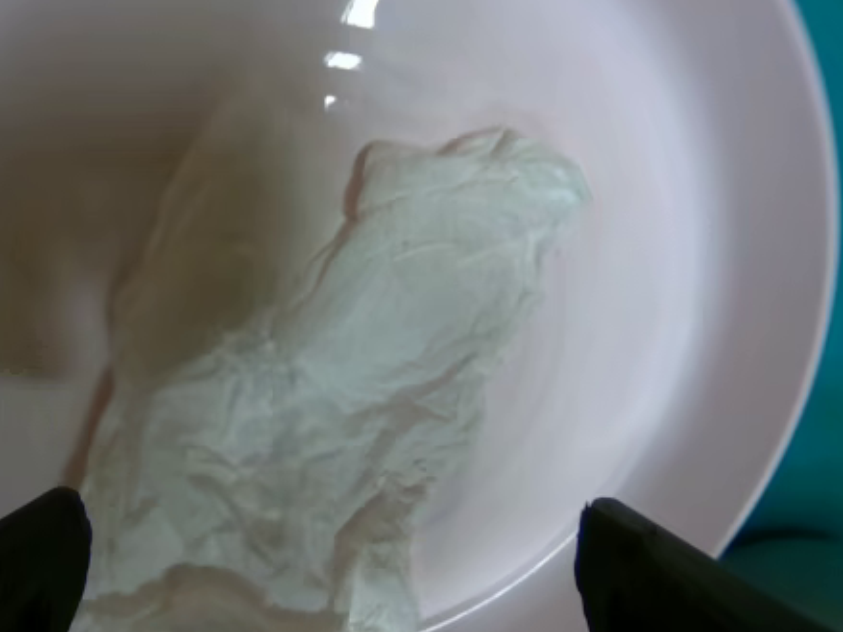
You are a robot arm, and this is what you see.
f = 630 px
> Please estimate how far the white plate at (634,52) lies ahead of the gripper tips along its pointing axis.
38 mm from the fingertips.
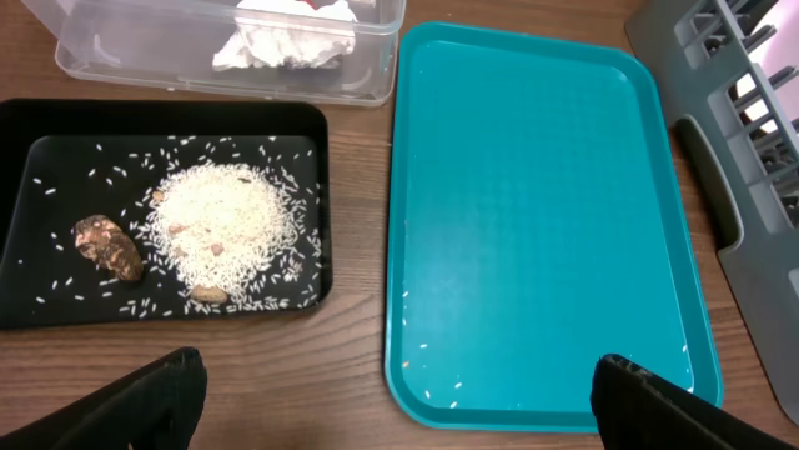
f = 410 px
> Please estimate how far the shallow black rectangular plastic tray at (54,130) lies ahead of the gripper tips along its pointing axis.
278 mm from the fingertips.
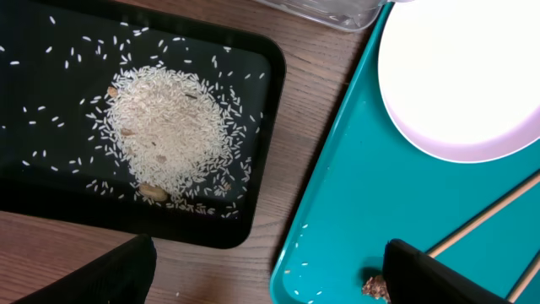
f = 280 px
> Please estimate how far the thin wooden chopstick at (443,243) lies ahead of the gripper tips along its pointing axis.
153 mm from the fingertips.
